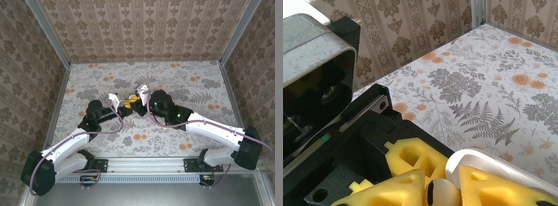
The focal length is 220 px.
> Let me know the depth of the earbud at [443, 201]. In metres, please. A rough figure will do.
0.07
